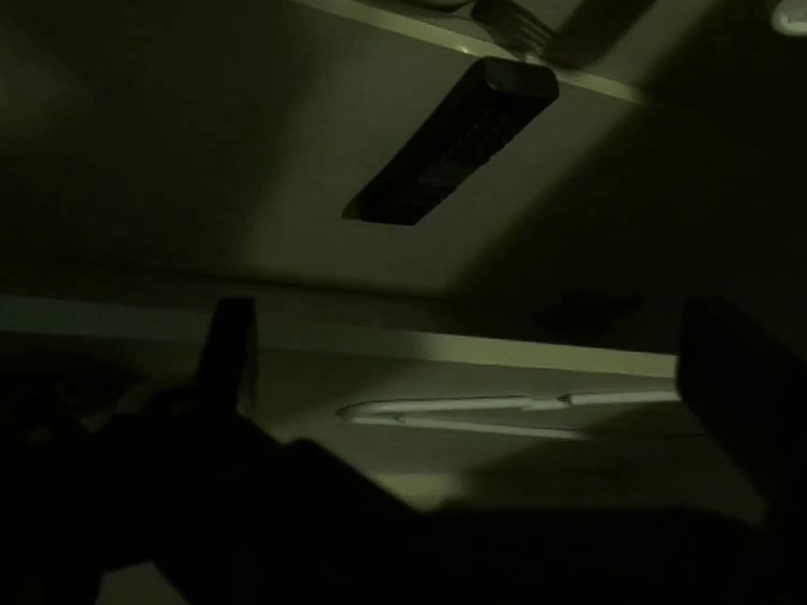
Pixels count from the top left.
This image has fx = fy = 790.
Operator: How wide is the black remote near (503, 94), for grasping purposes?
(a) 48 millimeters
(b) 26 millimeters
(c) 14 millimeters
(d) 89 millimeters
Robot: a
Operator: Could you work out the distance between the black remote near (503, 94) and the fork near (507, 21)?
(a) 81 millimeters
(b) 41 millimeters
Robot: b
Operator: Camera distance of the fork near (507, 21)?
(a) 168 millimeters
(b) 446 millimeters
(c) 274 millimeters
(d) 103 millimeters
Robot: b
